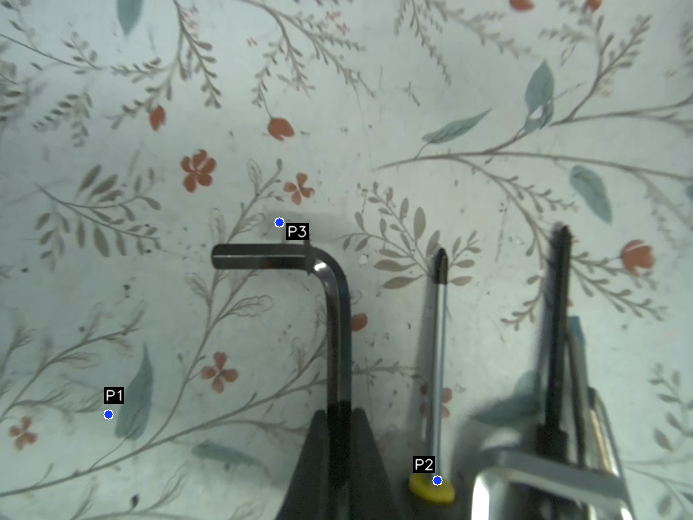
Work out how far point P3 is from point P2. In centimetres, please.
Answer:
10.5
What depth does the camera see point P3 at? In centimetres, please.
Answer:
11.9
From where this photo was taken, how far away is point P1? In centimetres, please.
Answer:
11.5
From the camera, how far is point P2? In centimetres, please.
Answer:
10.1
